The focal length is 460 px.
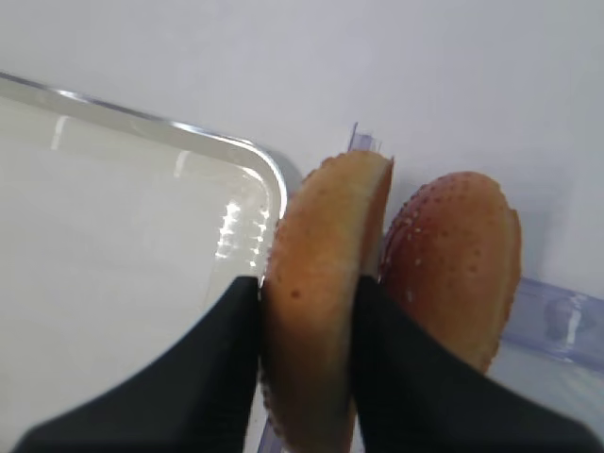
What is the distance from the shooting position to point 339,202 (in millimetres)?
111

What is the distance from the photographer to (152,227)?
24.0 cm

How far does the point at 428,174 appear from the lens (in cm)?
23.2

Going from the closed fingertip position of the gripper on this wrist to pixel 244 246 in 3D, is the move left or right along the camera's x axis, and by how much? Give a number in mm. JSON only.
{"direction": "left", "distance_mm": 30}

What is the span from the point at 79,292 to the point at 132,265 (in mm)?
31

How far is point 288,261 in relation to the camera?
0.348ft

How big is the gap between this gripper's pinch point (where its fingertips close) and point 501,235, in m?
0.065

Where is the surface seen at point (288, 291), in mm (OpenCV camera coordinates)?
(-4, 18, 103)

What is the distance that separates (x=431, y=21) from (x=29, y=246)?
238 mm

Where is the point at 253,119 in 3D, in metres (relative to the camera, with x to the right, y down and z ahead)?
(-0.027, -0.048, 0.238)

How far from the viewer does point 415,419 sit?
60 millimetres

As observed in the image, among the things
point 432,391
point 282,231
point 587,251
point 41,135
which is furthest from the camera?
point 41,135

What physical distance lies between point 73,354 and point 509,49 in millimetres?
270

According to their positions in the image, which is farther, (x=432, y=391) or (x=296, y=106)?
(x=296, y=106)

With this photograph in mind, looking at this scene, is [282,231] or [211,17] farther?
[211,17]

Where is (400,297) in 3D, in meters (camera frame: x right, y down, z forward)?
(0.031, 0.028, 0.150)

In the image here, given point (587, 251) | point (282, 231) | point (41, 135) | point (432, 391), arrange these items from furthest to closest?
point (41, 135) > point (587, 251) > point (282, 231) > point (432, 391)

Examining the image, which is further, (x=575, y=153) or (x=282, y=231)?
(x=575, y=153)

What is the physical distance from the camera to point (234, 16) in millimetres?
239

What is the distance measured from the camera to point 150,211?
240 millimetres

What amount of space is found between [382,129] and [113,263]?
0.509ft

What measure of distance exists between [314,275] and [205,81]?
17.0cm

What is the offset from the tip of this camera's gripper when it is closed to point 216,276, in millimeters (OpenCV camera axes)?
(-45, 9, 115)

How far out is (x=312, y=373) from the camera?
102 mm

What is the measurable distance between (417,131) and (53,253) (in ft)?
0.652

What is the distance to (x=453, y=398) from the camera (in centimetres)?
6.5

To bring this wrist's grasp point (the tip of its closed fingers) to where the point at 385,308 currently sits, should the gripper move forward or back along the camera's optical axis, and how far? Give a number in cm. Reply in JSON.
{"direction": "back", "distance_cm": 2.4}
